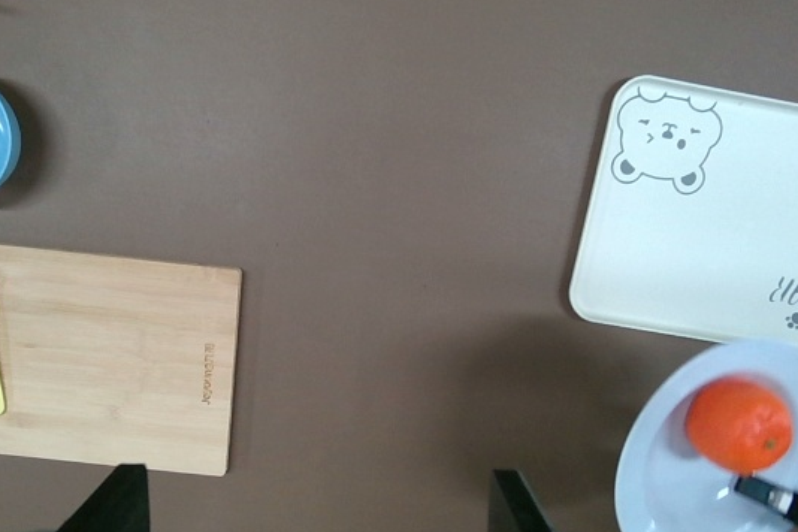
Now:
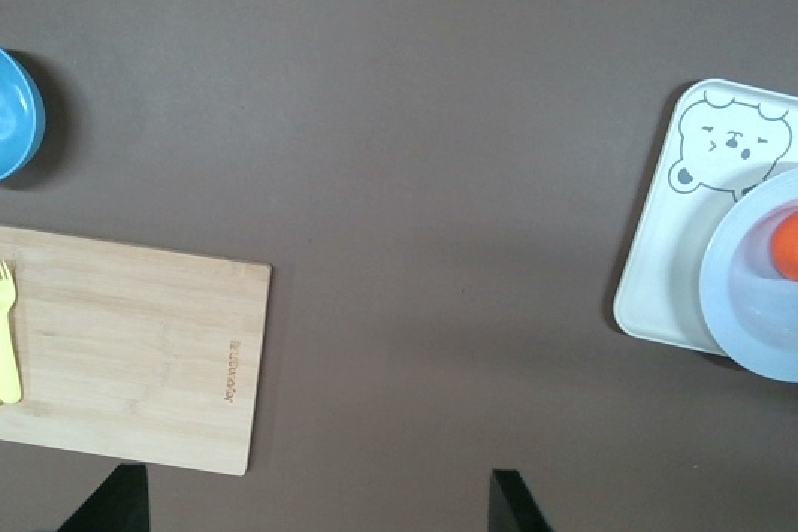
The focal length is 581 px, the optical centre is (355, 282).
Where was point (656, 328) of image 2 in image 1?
[611, 312]
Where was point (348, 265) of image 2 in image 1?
[315, 266]
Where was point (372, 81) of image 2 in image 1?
[328, 91]
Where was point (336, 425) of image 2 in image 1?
[312, 421]
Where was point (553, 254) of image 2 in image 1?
[509, 247]
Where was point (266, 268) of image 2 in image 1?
[237, 272]
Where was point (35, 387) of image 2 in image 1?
[17, 399]
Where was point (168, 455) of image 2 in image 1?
[149, 458]
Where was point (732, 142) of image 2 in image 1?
[668, 134]
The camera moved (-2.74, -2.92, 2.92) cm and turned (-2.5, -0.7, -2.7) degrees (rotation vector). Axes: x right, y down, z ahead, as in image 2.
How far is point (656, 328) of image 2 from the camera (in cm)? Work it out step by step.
Same point in image 1: (611, 312)
Lens distortion: small
Corrected for the turn = (611, 312) rotated by (2.5, 0.7, 2.7) degrees = (618, 299)
Disparity in x = 618 - 656 = -38 px
Pixels from centre = 618 - 355 = 263 px
Depth = (focal length * move right - pixels from centre * move ahead) / disparity = (581 * (-2.74) - 263 * 2.92) / (-38) = (-1591.94 - 767.96) / (-38) = -2359.9 / (-38) = 62.1 cm
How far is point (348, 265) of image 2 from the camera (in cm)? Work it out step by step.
Same point in image 1: (315, 266)
Lens distortion: small
Corrected for the turn = (315, 266) rotated by (2.5, 0.7, 2.7) degrees = (323, 239)
Disparity in y = 239 - 265 = -26 px
Pixels from centre = 239 - 282 = -43 px
Depth = (focal length * move down - pixels from centre * move ahead) / disparity = (581 * (-2.92) - (-43) * 2.92) / (-26) = (-1696.52 - (-125.56)) / (-26) = -1570.96 / (-26) = 60.4 cm
